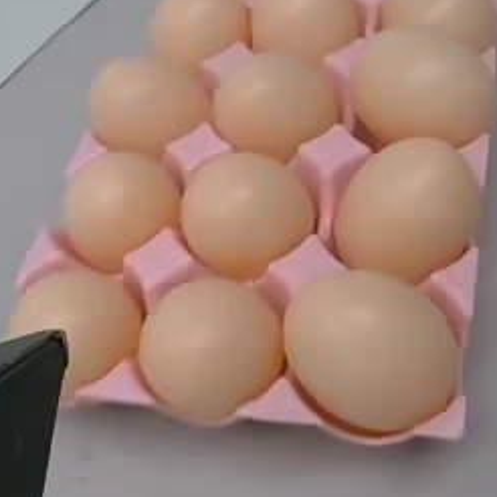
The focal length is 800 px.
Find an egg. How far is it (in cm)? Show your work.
Location: (370, 350)
Edge pixels: (306, 285), (435, 413)
Size in the image = √((435 − 306)² + (413 − 285)²) = 182 px
Real size ≈ 4.6 cm
Distance = focal length × real size / size in the image = 800 × 4.6 / 182 = 20.2 cm
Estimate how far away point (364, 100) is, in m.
0.243
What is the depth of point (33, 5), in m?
0.393
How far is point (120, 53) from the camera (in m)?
0.350
